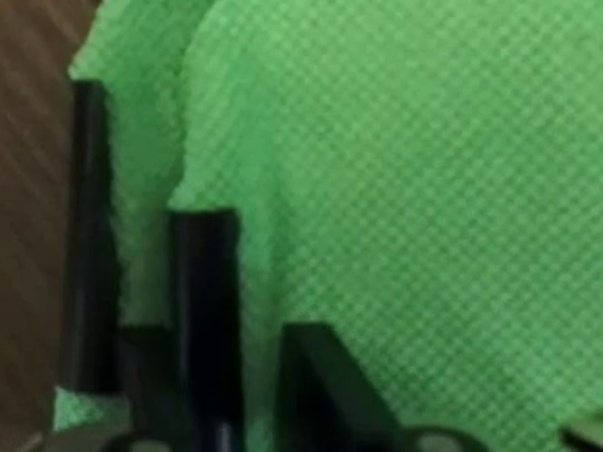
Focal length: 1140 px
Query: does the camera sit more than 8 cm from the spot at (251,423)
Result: Yes.
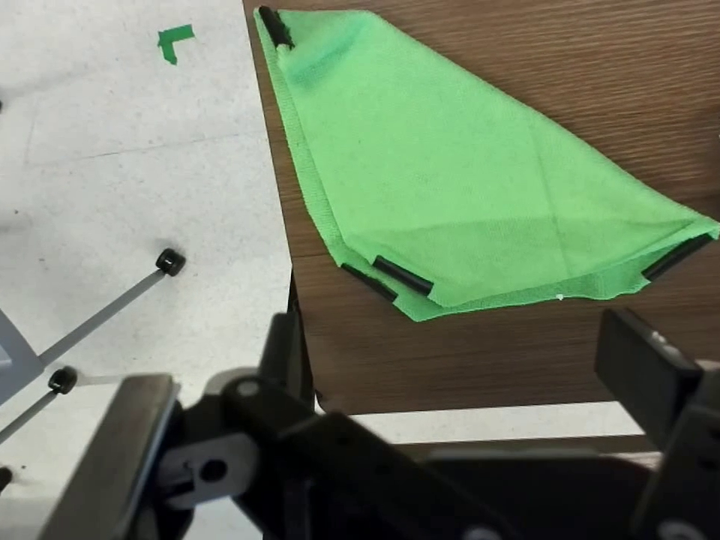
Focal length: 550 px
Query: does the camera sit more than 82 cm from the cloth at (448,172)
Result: No.
